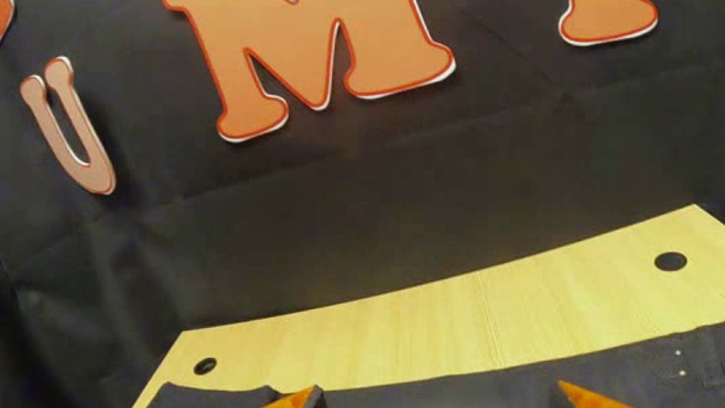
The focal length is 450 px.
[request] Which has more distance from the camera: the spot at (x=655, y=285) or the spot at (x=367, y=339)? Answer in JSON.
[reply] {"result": "spot at (x=367, y=339)"}
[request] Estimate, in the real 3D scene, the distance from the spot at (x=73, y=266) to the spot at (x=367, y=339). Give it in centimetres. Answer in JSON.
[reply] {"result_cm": 73.2}
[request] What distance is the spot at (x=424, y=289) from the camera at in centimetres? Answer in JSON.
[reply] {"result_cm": 79.4}
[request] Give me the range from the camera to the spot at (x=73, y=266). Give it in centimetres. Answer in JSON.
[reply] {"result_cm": 86.9}
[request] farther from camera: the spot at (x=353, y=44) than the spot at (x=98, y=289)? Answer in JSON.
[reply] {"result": false}
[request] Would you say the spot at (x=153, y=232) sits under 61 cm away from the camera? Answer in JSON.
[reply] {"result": false}
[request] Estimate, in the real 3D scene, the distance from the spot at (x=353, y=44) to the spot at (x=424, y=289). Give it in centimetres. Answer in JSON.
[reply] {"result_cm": 50.7}
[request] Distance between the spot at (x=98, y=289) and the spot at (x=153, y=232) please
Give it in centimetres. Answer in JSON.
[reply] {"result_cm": 28.9}
